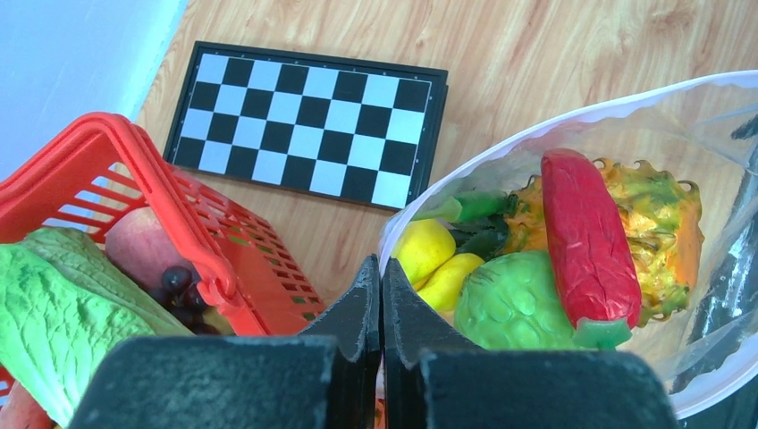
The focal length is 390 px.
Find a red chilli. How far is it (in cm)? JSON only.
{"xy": [588, 246], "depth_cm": 15.4}
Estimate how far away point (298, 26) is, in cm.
49.8
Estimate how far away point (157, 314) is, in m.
0.25
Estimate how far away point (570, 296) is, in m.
0.15
